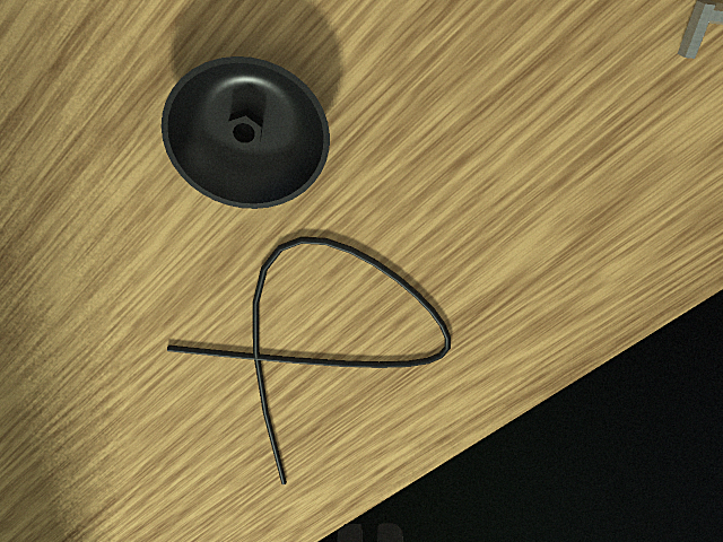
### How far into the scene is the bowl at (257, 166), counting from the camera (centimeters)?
37.7 centimeters

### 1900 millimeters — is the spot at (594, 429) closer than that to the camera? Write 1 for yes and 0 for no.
1

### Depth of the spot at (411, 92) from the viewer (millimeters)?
358 millimeters

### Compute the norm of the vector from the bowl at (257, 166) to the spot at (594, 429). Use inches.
20.9 inches

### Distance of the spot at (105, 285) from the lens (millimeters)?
430 millimeters

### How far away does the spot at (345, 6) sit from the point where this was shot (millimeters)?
333 millimeters

